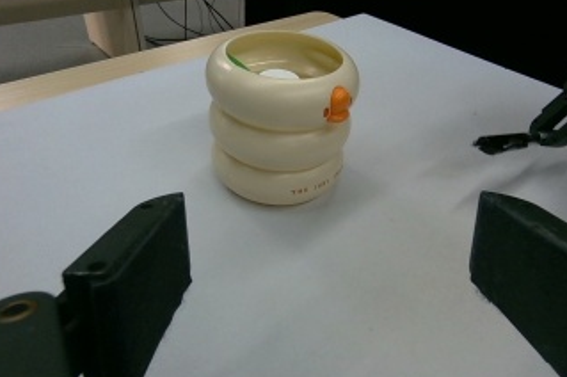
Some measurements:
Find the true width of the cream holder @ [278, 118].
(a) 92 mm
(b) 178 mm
a
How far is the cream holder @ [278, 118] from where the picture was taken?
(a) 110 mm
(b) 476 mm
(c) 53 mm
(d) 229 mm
d
